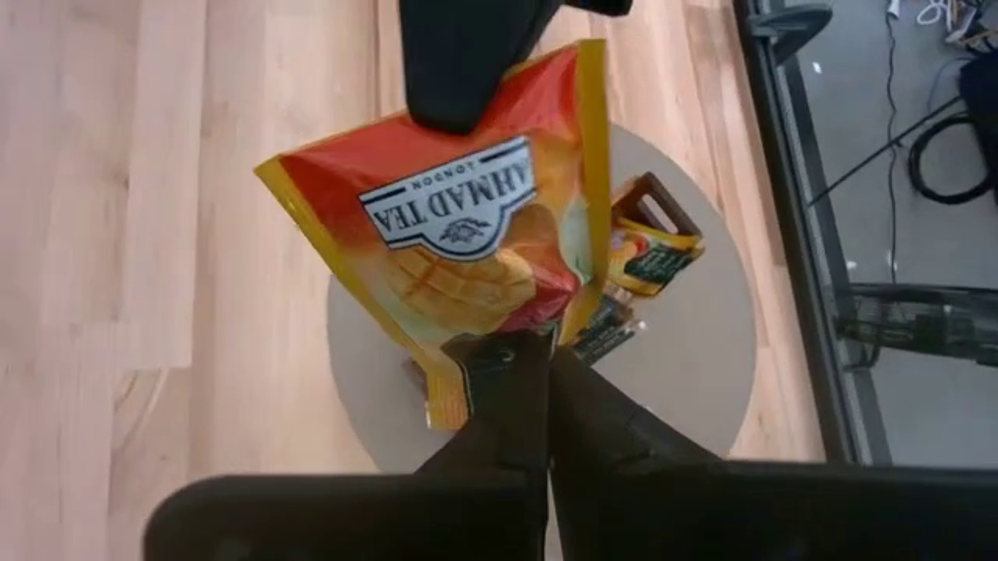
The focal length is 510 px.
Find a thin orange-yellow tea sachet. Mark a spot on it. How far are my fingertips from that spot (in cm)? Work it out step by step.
Where the fingertips would meet: at (543, 370), depth ≈ 10.9 cm
Thin orange-yellow tea sachet: at (456, 223), depth ≈ 8.9 cm
Forward = object depth - fingertip depth = 8.9 - 10.9 = -2.0 cm
Right of the fingertips ≈ -1.7 cm
Down from the fingertips ≈ -2.9 cm
Total distance = √(forward² + right² + down²) = √((-2.0)² + (-1.7)² + (-2.9)²) = 3.9 cm
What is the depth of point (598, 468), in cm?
6.6
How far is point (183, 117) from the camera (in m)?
0.385
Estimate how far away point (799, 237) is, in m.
0.487
